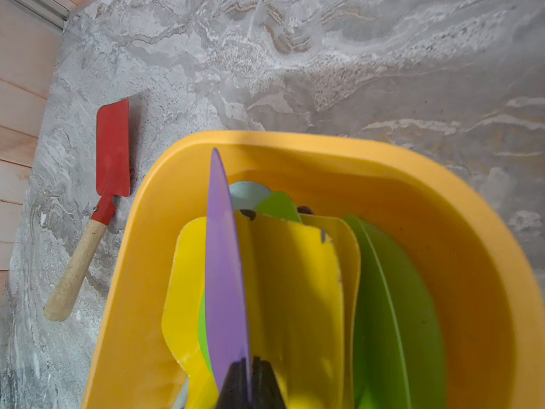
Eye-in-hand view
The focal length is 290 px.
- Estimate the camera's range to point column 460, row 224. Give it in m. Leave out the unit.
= 0.078
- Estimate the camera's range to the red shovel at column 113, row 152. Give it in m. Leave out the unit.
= 0.284
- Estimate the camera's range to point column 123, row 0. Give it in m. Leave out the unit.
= 0.355
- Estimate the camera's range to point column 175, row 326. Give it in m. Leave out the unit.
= 0.144
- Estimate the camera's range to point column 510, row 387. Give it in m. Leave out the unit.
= 0.066
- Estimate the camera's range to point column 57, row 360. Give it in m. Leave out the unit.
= 0.302
